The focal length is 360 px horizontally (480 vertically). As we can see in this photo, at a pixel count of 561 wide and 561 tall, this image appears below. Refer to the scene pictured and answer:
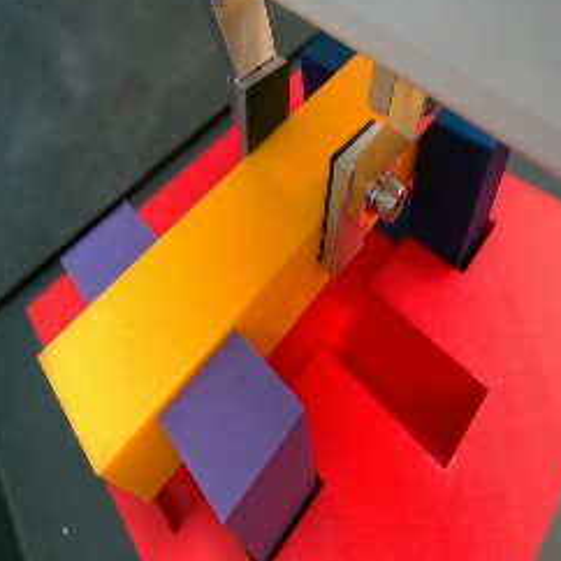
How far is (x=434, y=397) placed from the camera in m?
0.179

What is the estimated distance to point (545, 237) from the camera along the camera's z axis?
0.596 feet

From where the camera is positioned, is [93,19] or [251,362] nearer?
[251,362]

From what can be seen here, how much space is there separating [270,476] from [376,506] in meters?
0.056

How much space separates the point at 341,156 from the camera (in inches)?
4.32

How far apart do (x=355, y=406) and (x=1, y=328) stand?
0.884 ft

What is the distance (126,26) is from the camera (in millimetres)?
317

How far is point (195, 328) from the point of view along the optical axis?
4.27 inches

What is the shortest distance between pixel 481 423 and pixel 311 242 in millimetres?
89

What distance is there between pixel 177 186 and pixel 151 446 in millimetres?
155

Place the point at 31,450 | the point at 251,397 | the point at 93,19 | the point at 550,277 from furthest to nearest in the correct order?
the point at 93,19, the point at 31,450, the point at 550,277, the point at 251,397

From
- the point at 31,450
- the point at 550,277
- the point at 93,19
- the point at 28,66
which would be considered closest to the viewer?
the point at 550,277

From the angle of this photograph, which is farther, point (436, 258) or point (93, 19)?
point (93, 19)

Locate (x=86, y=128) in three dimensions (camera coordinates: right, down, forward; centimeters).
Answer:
(-16.3, -9.6, 30.3)

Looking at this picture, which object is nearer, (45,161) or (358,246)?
(358,246)

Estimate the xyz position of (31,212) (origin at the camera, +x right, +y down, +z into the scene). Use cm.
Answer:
(-19.8, -4.1, 28.4)

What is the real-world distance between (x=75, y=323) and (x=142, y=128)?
0.814ft

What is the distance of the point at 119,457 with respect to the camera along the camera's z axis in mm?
95

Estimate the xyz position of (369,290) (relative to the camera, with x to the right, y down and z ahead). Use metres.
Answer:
(0.044, 0.004, 0.181)

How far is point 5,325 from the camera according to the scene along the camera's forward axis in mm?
270

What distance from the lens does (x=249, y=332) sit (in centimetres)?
12.0

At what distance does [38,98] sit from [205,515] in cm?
28.5

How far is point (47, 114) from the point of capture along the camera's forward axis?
11.42 inches
